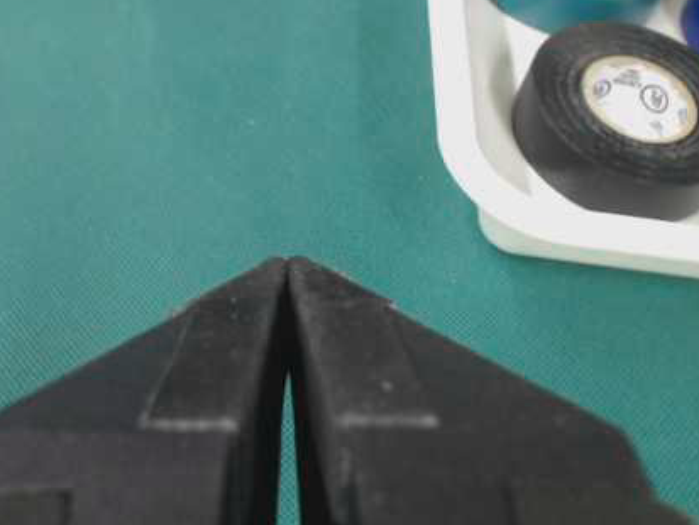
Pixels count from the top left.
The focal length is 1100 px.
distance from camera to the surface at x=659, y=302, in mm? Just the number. 339
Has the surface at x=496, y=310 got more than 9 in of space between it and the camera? yes
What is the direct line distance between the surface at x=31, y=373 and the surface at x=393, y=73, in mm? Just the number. 167
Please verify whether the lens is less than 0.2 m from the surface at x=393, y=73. no
